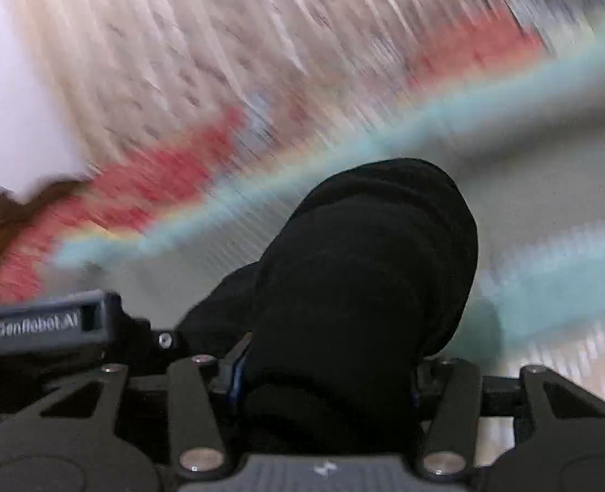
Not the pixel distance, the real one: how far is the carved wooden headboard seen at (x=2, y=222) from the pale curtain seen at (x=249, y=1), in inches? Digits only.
41.5
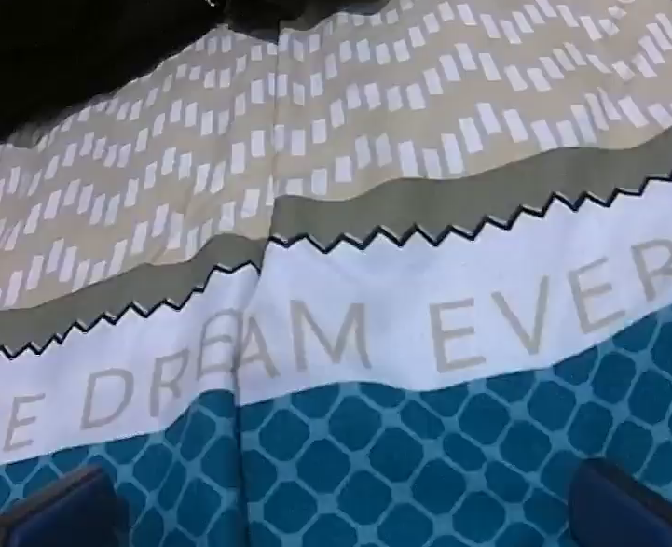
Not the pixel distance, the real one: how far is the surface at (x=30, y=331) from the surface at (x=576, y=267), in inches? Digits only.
6.4
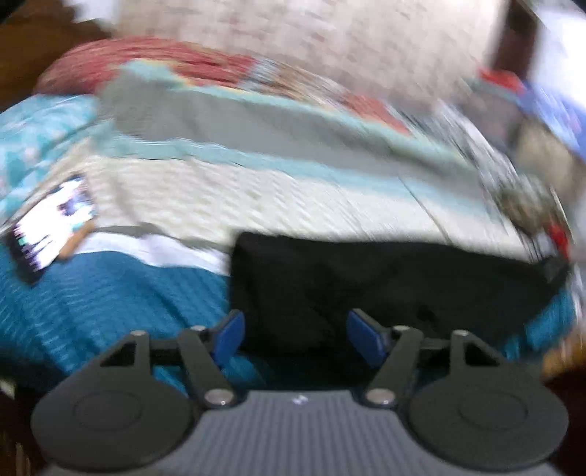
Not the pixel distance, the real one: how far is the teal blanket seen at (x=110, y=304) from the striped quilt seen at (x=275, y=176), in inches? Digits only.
16.3
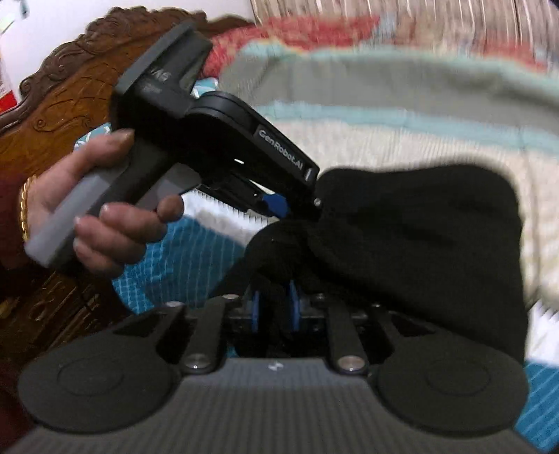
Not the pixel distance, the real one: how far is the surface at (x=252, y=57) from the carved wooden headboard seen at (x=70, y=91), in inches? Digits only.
28.4
